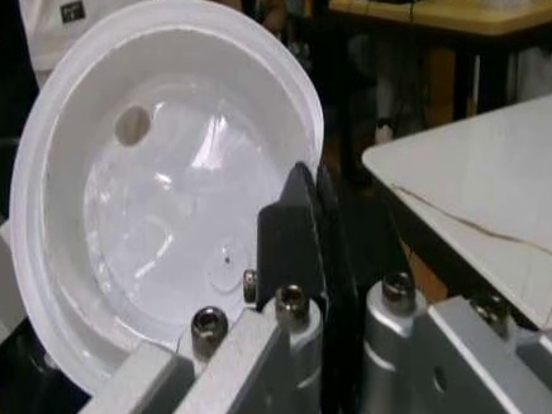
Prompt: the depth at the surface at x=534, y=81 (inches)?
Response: From the viewpoint of this photo, the surface at x=534, y=81 is 88.7 inches away.

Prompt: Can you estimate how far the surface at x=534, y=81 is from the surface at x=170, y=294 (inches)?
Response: The estimated distance from the surface at x=534, y=81 to the surface at x=170, y=294 is 103.3 inches.

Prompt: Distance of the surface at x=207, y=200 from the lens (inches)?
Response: Looking through the camera, the surface at x=207, y=200 is about 6.1 inches away.

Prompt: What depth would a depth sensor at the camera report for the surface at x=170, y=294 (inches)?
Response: From where the picture was taken, the surface at x=170, y=294 is about 5.8 inches away.

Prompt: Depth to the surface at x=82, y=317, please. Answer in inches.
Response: Along the camera's viewing axis, the surface at x=82, y=317 is 5.3 inches out.

